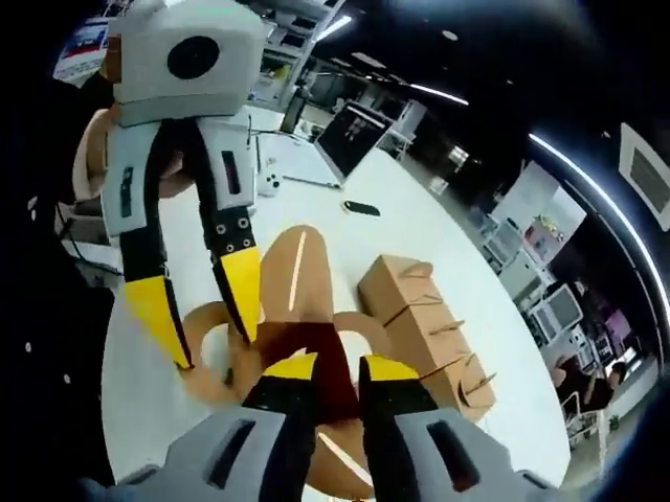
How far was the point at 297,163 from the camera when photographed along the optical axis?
0.643 m

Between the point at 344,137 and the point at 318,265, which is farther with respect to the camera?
the point at 344,137

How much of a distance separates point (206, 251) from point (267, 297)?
18.5 cm

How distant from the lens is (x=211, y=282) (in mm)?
264

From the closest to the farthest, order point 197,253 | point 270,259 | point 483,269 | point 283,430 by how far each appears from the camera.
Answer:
point 283,430, point 270,259, point 197,253, point 483,269

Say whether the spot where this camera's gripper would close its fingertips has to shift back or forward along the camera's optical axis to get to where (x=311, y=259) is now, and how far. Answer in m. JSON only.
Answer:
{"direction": "forward", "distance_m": 0.065}

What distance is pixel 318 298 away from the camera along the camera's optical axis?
202 millimetres

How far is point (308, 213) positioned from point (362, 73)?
217.95 inches

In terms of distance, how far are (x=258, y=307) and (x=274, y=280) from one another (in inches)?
3.19

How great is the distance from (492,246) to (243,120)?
10.962 feet

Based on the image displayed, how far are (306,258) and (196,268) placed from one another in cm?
19.0

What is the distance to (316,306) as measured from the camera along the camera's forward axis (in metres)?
0.201

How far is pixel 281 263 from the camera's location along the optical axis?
181mm

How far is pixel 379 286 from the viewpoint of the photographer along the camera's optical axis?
334mm

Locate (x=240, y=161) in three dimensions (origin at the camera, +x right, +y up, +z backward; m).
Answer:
(-0.054, 0.049, -0.104)

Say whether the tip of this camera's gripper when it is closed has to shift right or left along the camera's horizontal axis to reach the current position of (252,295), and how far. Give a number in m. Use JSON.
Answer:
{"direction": "left", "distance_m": 0.053}

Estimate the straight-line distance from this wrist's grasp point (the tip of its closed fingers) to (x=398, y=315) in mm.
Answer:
185

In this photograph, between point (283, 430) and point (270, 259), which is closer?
point (283, 430)

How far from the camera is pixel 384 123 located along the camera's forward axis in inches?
21.44

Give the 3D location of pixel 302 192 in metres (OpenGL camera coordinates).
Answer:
(-0.095, 0.150, -0.537)

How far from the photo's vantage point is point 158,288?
74 mm

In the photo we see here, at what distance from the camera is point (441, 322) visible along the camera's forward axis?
28.1 centimetres

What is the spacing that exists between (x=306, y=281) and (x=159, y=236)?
0.131 metres

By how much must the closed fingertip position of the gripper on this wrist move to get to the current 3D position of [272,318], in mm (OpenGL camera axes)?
(-70, -2, -53)

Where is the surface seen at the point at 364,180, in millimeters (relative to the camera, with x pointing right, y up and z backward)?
(96, 278, -817)

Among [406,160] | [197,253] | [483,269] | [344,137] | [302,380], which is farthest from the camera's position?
[406,160]

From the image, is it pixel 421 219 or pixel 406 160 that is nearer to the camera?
pixel 421 219
